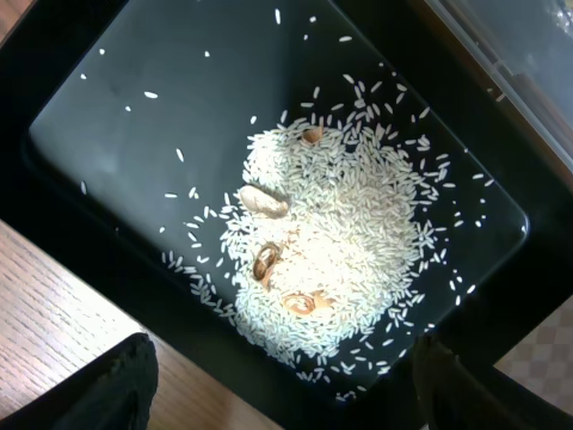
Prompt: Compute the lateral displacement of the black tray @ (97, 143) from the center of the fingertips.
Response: Left 0.096 metres.

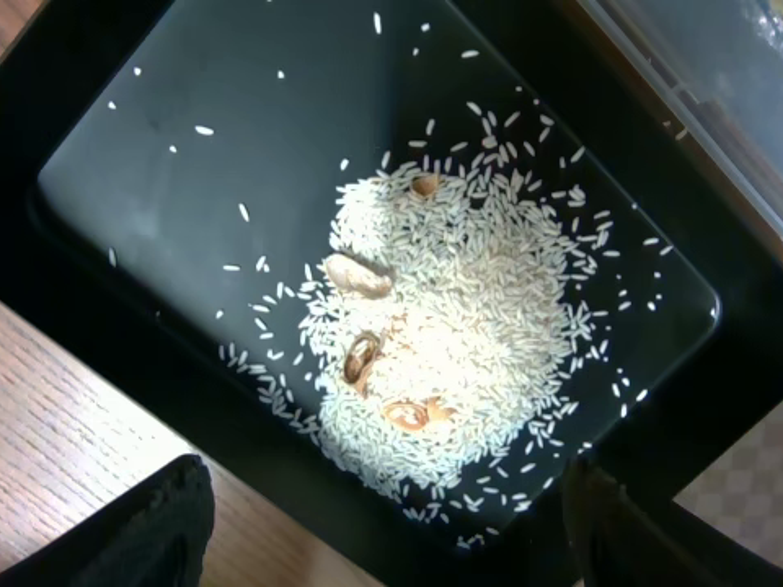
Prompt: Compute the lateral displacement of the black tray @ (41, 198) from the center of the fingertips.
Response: Left 0.129 metres.

